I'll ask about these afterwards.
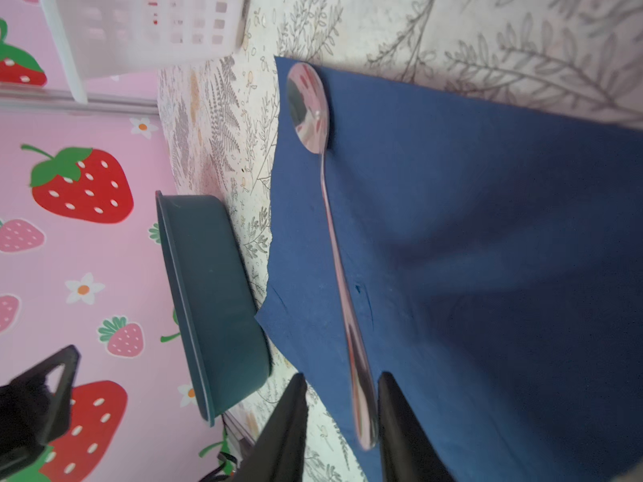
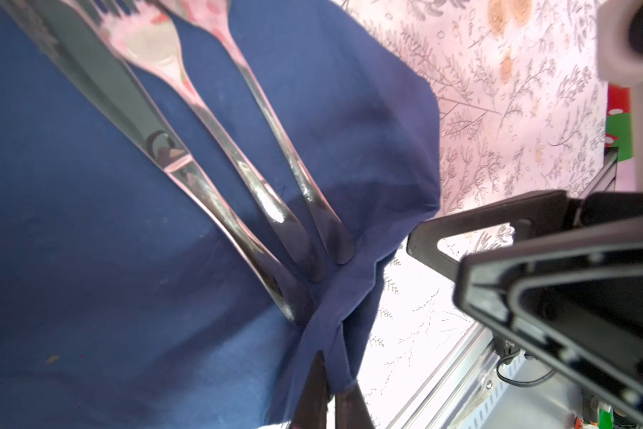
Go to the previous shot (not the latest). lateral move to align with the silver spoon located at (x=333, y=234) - Left by 3 mm
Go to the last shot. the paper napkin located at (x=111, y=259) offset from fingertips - Left by 80 mm; up by 38 mm; forward by 13 mm
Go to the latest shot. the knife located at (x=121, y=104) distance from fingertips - 116 mm
